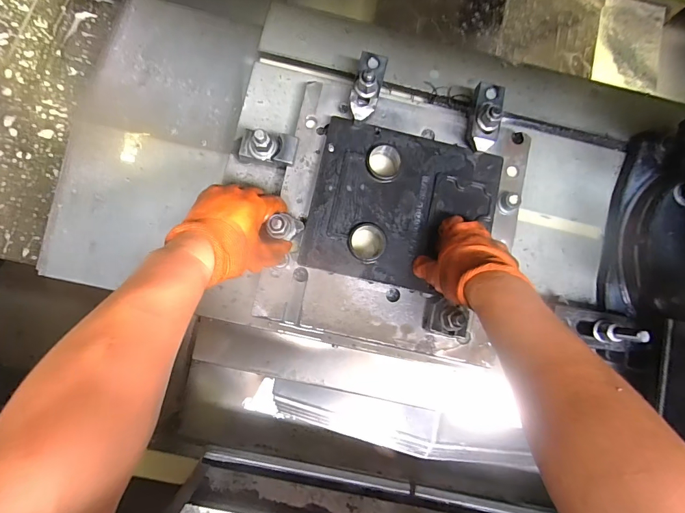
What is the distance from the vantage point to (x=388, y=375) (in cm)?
82.2

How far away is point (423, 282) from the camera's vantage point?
478mm

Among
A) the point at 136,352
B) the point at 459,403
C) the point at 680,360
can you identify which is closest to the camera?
the point at 136,352

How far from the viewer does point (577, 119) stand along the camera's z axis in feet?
1.968

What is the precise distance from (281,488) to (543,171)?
0.810m

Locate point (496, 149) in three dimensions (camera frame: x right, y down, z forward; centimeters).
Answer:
(22.4, -15.6, 53.1)

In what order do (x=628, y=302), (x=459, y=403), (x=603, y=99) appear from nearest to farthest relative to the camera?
(x=628, y=302) → (x=603, y=99) → (x=459, y=403)

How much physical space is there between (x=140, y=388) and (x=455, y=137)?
49.6 centimetres

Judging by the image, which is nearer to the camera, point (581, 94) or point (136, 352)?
point (136, 352)

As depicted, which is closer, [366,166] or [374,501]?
[366,166]

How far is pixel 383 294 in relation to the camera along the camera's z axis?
505 mm

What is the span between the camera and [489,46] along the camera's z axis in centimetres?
90.8

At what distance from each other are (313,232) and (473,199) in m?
0.227

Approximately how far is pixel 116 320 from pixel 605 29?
5.260ft

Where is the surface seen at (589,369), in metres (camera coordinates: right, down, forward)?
(0.174, 0.080, 0.257)

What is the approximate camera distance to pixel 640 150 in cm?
58.5

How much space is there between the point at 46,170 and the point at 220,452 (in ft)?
2.066

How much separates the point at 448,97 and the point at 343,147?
211 millimetres

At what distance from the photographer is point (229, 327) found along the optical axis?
2.058ft

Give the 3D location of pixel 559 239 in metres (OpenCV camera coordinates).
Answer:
(0.329, -0.026, 0.552)

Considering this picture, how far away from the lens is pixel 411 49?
58.5cm

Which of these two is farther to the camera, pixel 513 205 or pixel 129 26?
pixel 129 26

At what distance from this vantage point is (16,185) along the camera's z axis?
1.956 ft
